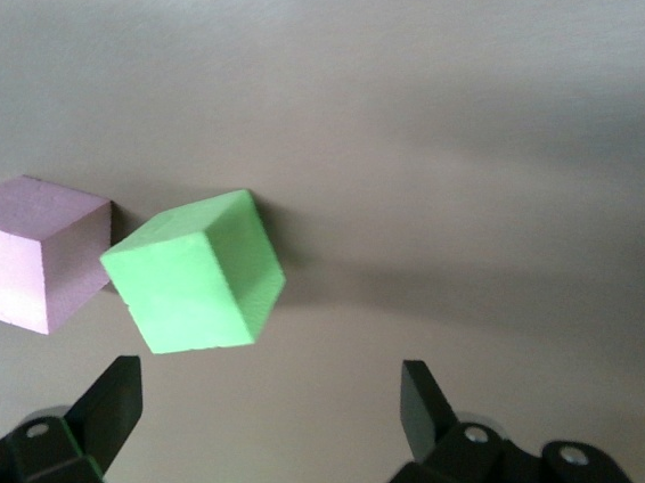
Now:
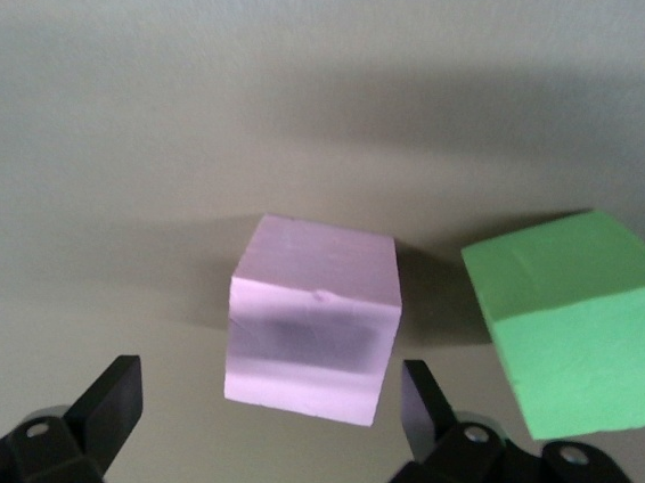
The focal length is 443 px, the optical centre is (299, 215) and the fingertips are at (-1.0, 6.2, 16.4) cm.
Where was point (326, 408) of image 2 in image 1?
[16, 318]
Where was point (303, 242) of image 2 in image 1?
[25, 195]
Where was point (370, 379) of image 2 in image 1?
[37, 297]
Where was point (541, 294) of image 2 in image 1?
[142, 240]
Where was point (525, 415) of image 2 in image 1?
[142, 333]
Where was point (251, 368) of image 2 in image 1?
out of view
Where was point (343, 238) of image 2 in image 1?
[63, 196]
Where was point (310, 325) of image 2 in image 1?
out of view
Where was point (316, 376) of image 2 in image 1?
[2, 292]
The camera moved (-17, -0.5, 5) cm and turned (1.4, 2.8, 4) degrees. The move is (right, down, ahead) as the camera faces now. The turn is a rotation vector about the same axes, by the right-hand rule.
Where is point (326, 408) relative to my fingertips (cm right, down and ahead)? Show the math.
In image 1: (16, 318)
Lens distortion: small
Without the rotation = (16, 318) rotated by (-1.4, -2.8, -4) degrees = (-9, 354)
Disparity in x = -9 - 326 = -335 px
Pixels from centre = -9 - 299 = -308 px
Depth = (focal length × move right - pixels from centre × move ahead) / disparity = (443 × (-17) - (-308) × 5) / (-335) = (-7531 - (-1540)) / (-335) = -5991 / (-335) = 17.9 cm
Right of the camera = (x - centre x) × depth / focal length = (326 - 299) × 17.9 / 443 = 1.1 cm
Down from the camera = (y - centre y) × depth / focal length = (408 - 215) × 17.9 / 443 = 7.8 cm
Offset = (right, down, depth) - fingertips = (1.1, 7.8, 17.9) - (-1.0, 6.2, 16.4) = (2.1, 1.6, 1.5) cm
Between the fingers? maybe
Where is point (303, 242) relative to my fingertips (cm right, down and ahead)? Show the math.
In image 1: (25, 195)
Lens distortion: small
Without the rotation = (25, 195) rotated by (-1.4, -2.8, -4) degrees = (-6, 226)
Disparity in x = -6 - 303 = -309 px
Pixels from centre = -6 - 299 = -305 px
Depth = (focal length × move right - pixels from centre × move ahead) / disparity = (443 × (-17) - (-305) × 5) / (-309) = (-7531 - (-1525)) / (-309) = -6006 / (-309) = 19.4 cm
Right of the camera = (x - centre x) × depth / focal length = (303 - 299) × 19.4 / 443 = 0.2 cm
Down from the camera = (y - centre y) × depth / focal length = (242 - 215) × 19.4 / 443 = 1.2 cm
Offset = (right, down, depth) - fingertips = (0.2, 1.2, 19.4) - (-1.0, 6.2, 16.4) = (1.2, -5.0, 3.0) cm
Between the fingers? no
